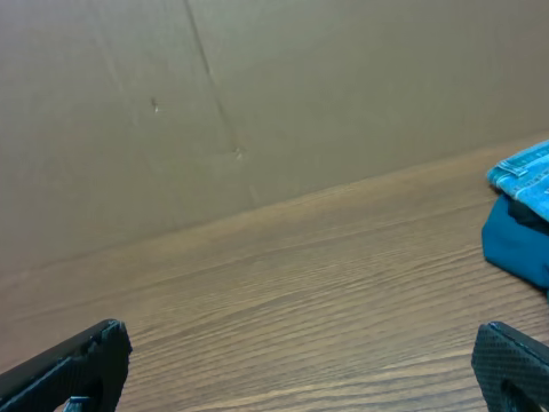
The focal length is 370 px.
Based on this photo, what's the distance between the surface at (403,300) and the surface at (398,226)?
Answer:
About 5.3 inches apart.
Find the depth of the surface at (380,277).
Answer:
15.3 inches, roughly.
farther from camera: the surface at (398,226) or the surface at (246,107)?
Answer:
The surface at (246,107), by depth.
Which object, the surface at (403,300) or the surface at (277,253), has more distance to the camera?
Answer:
The surface at (277,253) is further.
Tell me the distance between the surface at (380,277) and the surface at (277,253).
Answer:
6.1 inches
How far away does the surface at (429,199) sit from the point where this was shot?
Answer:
Roughly 19.5 inches from the viewpoint.
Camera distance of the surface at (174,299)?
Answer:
It's 18.7 inches away.
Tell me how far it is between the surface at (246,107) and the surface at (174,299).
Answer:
Straight line: 12.0 inches.
